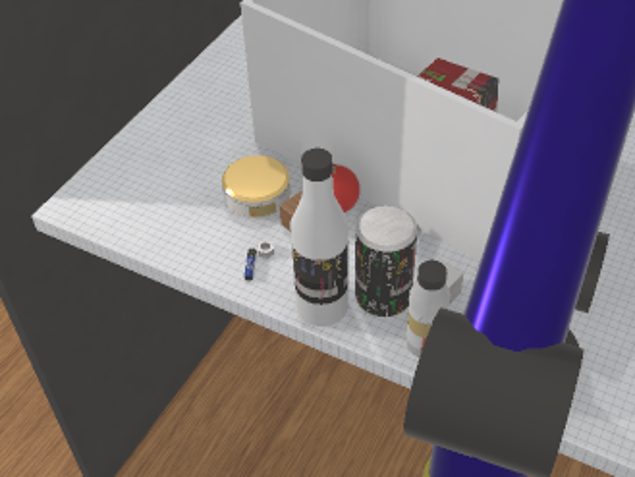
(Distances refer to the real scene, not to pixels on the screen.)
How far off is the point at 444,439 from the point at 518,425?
0.044 meters

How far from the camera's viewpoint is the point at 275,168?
114.6 cm

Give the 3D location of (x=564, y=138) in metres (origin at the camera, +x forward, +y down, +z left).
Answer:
(0.504, -0.057, -0.141)

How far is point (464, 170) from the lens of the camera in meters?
1.000

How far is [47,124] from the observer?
4.207 ft

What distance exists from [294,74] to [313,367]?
3.396 feet

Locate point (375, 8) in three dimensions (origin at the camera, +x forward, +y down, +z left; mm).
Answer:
(1290, -331, -85)

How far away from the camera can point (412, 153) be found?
1039 mm

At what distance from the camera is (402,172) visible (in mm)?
1072

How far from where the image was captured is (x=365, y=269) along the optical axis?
0.974 meters

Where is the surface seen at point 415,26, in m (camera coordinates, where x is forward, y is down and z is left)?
(1.260, -0.300, -0.140)

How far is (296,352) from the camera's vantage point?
2.032m

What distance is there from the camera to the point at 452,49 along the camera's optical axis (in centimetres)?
124.2

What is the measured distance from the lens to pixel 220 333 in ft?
6.794
